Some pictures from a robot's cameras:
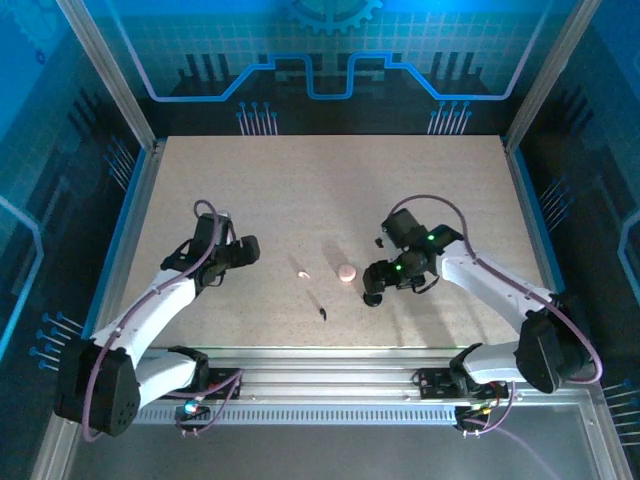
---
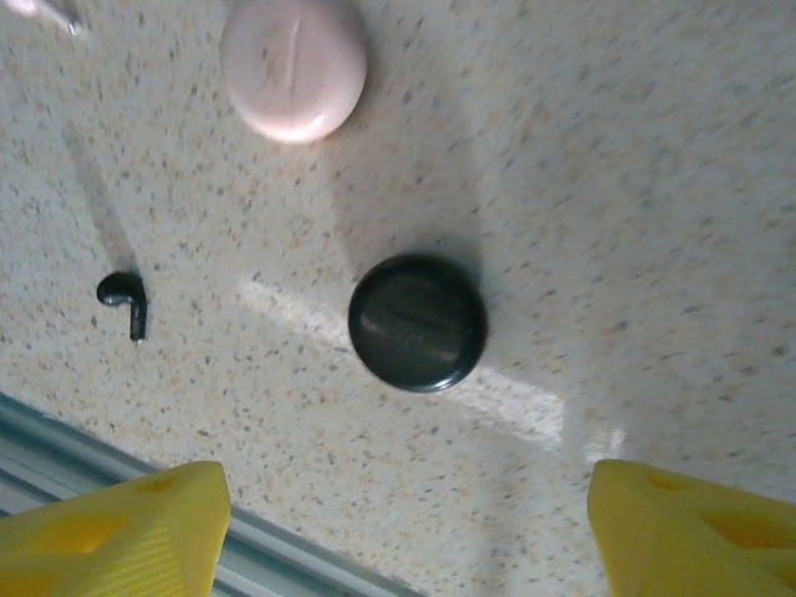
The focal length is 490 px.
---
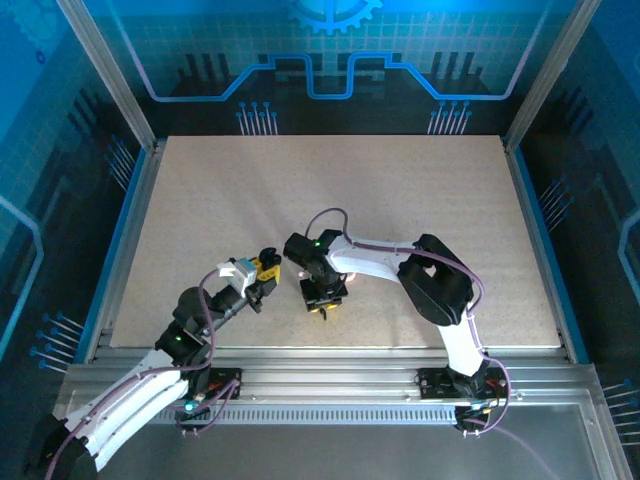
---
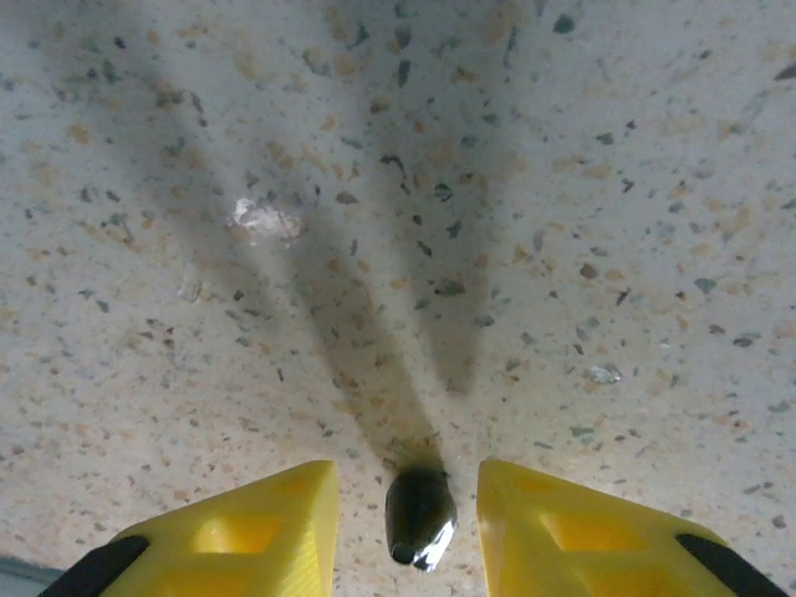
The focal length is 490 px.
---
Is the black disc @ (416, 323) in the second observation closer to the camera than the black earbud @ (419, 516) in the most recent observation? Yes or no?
no
